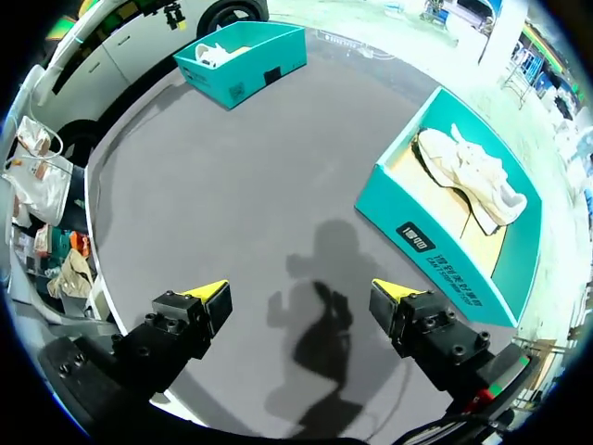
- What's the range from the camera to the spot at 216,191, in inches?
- 14.7in
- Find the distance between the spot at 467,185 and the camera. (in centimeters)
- 27.6cm
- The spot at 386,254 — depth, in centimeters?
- 31.2cm
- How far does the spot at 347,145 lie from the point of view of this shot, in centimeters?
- 38.4cm
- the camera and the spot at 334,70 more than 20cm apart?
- yes
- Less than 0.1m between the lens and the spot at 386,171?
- no
